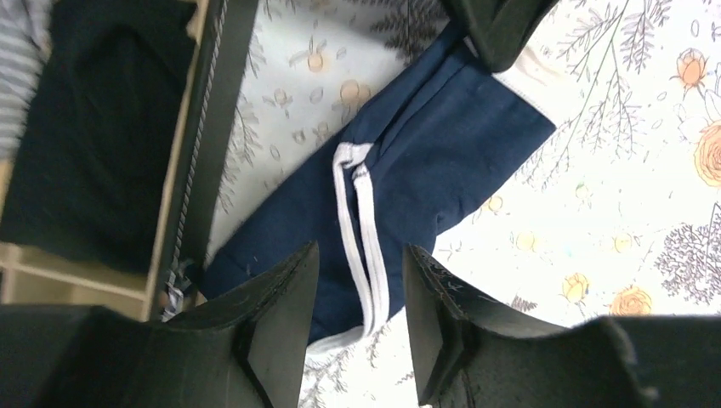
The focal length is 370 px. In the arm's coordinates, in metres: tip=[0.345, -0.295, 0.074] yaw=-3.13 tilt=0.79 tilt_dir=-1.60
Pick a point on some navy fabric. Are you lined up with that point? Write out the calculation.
Navy fabric: pixel (454, 131)
Spot straight below the gripper: (354, 238)
Gap right in the image ≈ 0.052 m
Gap up in the image ≈ 0.055 m
Image right, in the arm's axes = (cos(yaw), sin(yaw)) = (cos(-3.13), sin(-3.13)) = (-1.000, -0.012)
Image up, in the arm's axes = (-sin(yaw), cos(yaw)) = (0.012, -1.000)
Move = gap right × image right + gap up × image up = 0.052 × (-1.000, -0.012) + 0.055 × (0.012, -1.000) = (-0.051, -0.056) m
Target = tip + move = (0.345, -0.295) + (-0.051, -0.056) = (0.294, -0.351) m
Distance to move = √((-0.051)² + (-0.056)²) = 0.076 m
Lined up (within 0.02 m)? 0.076 ≥ 0.02, so no
